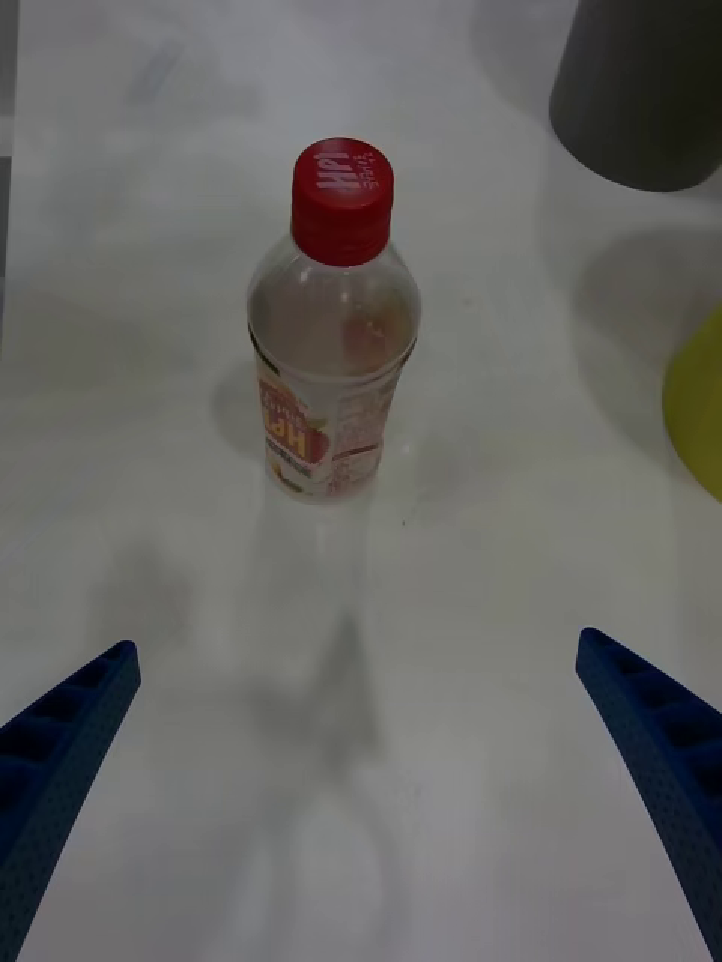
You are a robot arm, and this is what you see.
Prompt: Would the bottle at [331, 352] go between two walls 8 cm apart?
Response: yep

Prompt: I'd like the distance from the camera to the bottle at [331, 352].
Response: Approximately 21.1 cm.

